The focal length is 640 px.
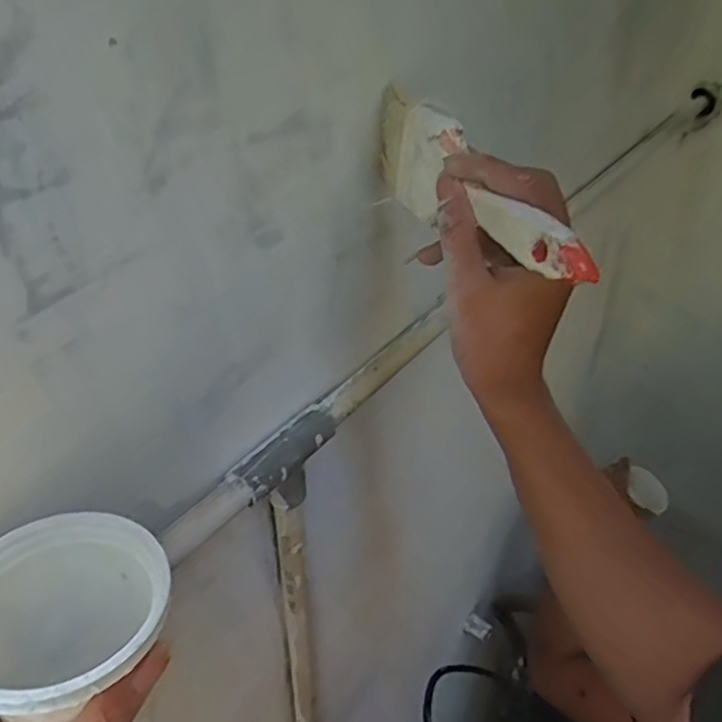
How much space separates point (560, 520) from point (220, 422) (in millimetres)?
215

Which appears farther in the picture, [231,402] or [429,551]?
[429,551]

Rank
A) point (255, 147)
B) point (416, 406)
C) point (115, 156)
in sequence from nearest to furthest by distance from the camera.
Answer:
point (115, 156), point (255, 147), point (416, 406)

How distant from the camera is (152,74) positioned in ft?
0.952

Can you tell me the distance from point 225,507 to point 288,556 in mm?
121

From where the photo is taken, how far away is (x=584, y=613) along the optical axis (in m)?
0.388

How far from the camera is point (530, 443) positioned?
36.1 centimetres

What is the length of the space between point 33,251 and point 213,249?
9.8 centimetres

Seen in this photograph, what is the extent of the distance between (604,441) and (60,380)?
1.099 m

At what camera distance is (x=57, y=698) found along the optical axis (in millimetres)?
238

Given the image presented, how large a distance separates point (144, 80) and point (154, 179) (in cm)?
4.4

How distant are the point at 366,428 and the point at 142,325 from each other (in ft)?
2.173

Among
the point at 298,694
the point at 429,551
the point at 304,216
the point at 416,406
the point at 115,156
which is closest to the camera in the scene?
the point at 115,156

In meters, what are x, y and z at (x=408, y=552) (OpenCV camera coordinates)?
(0.079, 0.319, 1.076)

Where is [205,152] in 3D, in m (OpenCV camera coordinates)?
(-0.079, -0.106, 0.329)

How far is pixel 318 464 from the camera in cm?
101.9

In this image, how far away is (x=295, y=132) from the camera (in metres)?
0.373

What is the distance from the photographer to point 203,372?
1.259ft

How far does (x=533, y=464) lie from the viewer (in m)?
0.365

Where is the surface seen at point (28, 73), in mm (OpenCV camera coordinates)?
(-129, -111, 249)

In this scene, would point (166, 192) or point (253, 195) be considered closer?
point (166, 192)

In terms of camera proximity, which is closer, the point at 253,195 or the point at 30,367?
the point at 30,367

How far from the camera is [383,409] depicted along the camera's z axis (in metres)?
0.941
